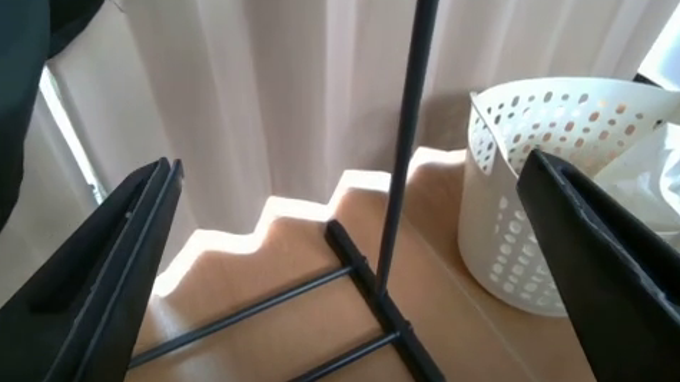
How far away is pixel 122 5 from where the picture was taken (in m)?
0.604

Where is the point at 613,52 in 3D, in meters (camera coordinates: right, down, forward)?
(0.707, -0.361, 1.255)

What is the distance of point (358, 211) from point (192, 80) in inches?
21.08

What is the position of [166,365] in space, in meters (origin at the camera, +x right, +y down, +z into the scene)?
(-0.318, 0.320, 0.846)

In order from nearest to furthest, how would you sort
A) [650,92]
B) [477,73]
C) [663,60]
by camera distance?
[650,92]
[477,73]
[663,60]

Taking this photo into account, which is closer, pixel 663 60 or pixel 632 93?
pixel 632 93

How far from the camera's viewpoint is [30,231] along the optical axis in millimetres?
775

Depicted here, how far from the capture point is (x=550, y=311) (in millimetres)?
899

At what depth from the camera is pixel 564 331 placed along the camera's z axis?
36.07 inches

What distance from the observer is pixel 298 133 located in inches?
36.20

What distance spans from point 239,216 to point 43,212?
358mm

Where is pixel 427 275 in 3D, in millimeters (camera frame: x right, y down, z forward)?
(180, 175, 997)

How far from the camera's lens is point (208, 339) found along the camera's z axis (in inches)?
34.76

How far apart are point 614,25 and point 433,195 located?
606 mm

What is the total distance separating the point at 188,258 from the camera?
3.274 feet

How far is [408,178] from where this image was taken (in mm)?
1188

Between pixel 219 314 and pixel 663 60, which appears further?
pixel 663 60

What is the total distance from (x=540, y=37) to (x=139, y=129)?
885mm

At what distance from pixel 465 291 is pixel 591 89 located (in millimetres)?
467

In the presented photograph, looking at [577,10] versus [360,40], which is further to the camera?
[577,10]

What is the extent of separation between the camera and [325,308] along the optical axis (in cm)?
93.4

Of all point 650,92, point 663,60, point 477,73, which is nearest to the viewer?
point 650,92

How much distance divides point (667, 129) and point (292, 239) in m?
0.712
